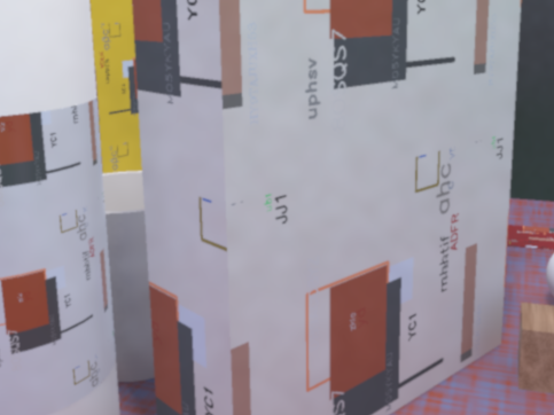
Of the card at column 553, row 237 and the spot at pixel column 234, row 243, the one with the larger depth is the card at column 553, row 237.
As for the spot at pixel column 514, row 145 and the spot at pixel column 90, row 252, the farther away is the spot at pixel column 514, row 145.
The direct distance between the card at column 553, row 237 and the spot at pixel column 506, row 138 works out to 24 centimetres.
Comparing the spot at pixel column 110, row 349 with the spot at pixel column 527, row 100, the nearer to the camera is the spot at pixel column 110, row 349.
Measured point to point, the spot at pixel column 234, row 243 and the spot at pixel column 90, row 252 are 6 centimetres apart.
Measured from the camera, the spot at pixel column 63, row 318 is 27 centimetres away.
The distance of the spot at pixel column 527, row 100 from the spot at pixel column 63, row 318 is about 81 centimetres.
